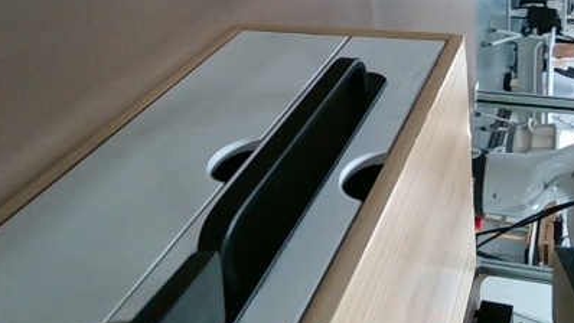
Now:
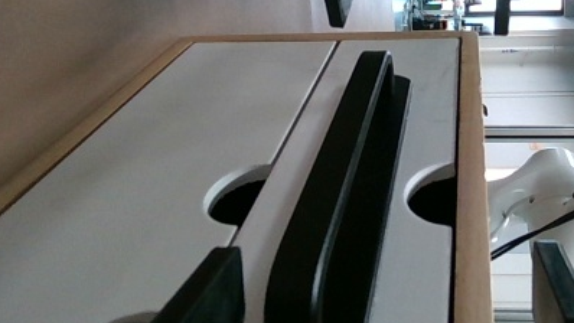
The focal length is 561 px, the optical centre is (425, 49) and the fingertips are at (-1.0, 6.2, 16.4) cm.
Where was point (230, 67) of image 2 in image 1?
[263, 53]
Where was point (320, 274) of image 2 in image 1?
[235, 224]
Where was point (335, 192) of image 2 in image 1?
[266, 170]
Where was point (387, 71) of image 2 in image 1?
[353, 74]
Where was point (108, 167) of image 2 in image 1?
[156, 132]
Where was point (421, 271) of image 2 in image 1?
[326, 231]
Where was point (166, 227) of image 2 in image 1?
[180, 180]
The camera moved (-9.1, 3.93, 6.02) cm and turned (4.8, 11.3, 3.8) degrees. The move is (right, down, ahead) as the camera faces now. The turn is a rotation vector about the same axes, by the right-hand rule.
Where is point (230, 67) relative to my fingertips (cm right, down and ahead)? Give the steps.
Match in image 1: (263, 53)
Lens distortion: small
Without the rotation = (263, 53) rotated by (-4.8, -11.3, -3.8) degrees = (135, 118)
Parallax in x = 135 - 230 = -95 px
Pixels from centre = 135 - 425 = -290 px
Depth = (focal length · move right - pixels from centre · move ahead) / parallax = (561 · (-9.1) - (-290) · 6.02) / (-95) = (-5105.1 - (-1745.8)) / (-95) = -3359.3 / (-95) = 35.4 cm
Right of the camera = (x - centre x) · depth / focal length = (230 - 425) · 35.4 / 561 = -12.3 cm
Down from the camera = (y - centre y) · depth / focal length = (67 - 49) · 35.4 / 561 = 1.1 cm
Offset = (right, down, depth) - fingertips = (-12.3, 1.1, 35.4) - (-1.0, 6.2, 16.4) = (-11.3, -5.1, 19.0) cm
Between the fingers? no
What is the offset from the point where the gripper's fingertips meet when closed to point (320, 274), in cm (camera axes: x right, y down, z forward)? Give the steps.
Match in image 1: (235, 224)
Lens distortion: small
Without the rotation = (235, 224) rotated by (-4.8, -11.3, -3.8) degrees = (108, 314)
Parallax in x = 108 - 320 = -212 px
Pixels from centre = 108 - 425 = -317 px
Depth = (focal length · move right - pixels from centre · move ahead) / parallax = (561 · (-9.1) - (-317) · 6.02) / (-212) = (-5105.1 - (-1908.34)) / (-212) = -3196.76 / (-212) = 15.1 cm
Right of the camera = (x - centre x) · depth / focal length = (320 - 425) · 15.1 / 561 = -2.8 cm
Down from the camera = (y - centre y) · depth / focal length = (274 - 49) · 15.1 / 561 = 6.1 cm
Offset = (right, down, depth) - fingertips = (-2.8, 6.1, 15.1) - (-1.0, 6.2, 16.4) = (-1.8, -0.1, -1.3) cm
Between the fingers? yes
